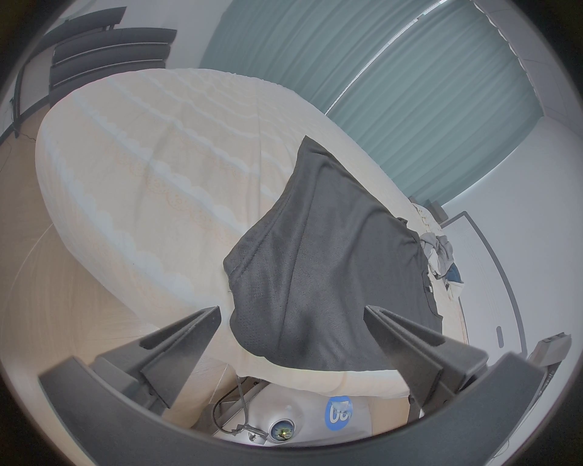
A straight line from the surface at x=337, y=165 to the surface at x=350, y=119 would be 134.9 cm long.
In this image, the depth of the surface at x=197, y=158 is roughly 15.8 cm.
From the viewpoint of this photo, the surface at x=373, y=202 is 41.8 cm away.
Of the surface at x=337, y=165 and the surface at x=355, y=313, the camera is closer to the surface at x=355, y=313.
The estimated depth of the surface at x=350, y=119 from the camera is 126.8 cm.
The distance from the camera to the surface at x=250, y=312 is 11.4 cm.
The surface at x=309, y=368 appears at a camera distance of 12.3 cm.
